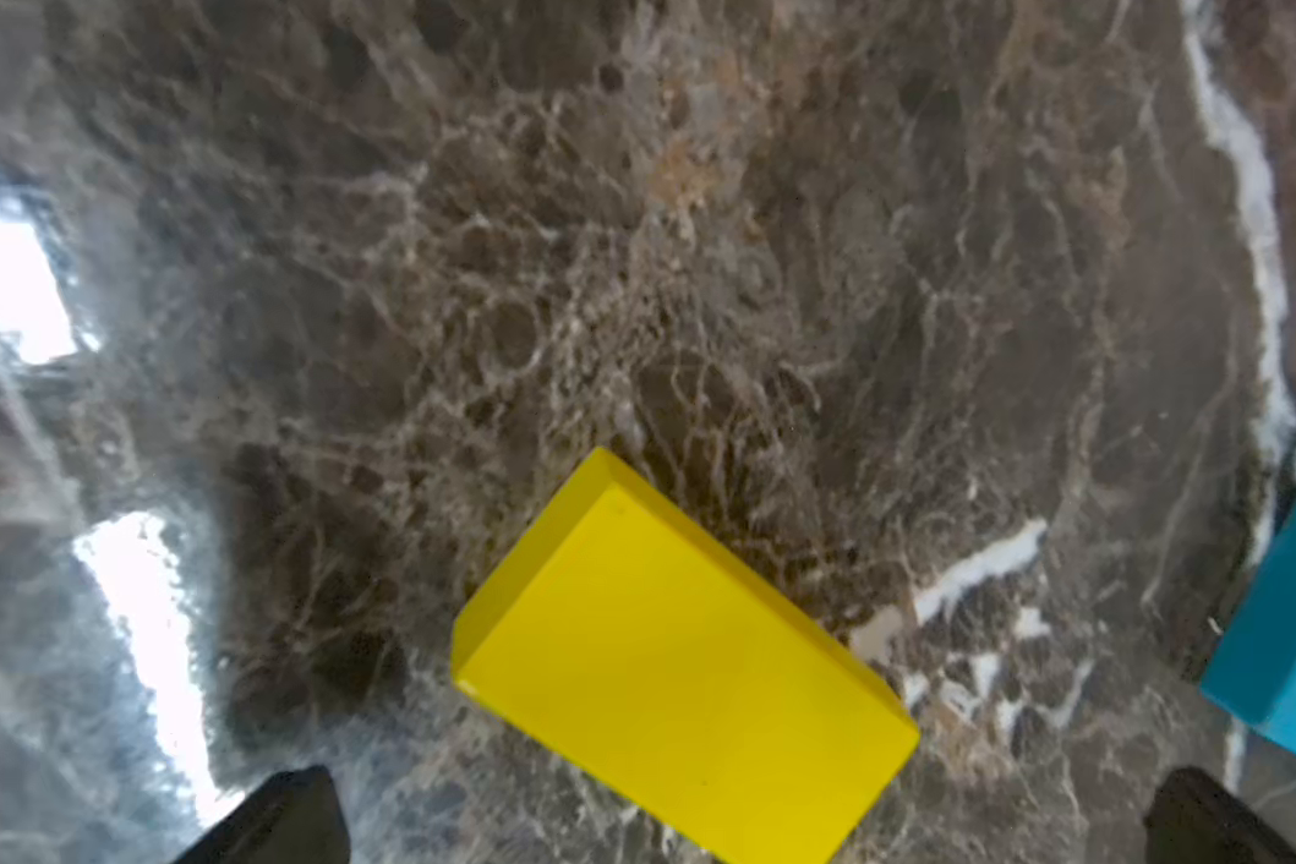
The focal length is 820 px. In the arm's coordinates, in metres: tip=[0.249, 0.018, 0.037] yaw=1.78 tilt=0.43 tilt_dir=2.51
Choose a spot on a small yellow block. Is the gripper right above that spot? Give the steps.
Small yellow block: at (625, 643)
Where the gripper would land: (700, 737)
Gap right in the image ≈ -0.010 m
Gap up in the image ≈ 0.014 m
Image right, in the arm's axes = (cos(yaw), sin(yaw)) = (cos(1.78), sin(1.78)) = (-0.208, 0.978)
Image up, in the arm's axes = (-sin(yaw), cos(yaw)) = (-0.978, -0.208)
Move = gap right × image right + gap up × image up = -0.010 × (-0.208, 0.978) + 0.014 × (-0.978, -0.208) = (-0.012, -0.013) m
Goal = tip + move = (0.249, 0.018) + (-0.012, -0.013) = (0.237, 0.005) m
Distance to move = √((-0.012)² + (-0.013)²) = 0.018 m
Lined up (within 0.02 m)? 0.018 < 0.02, so yes
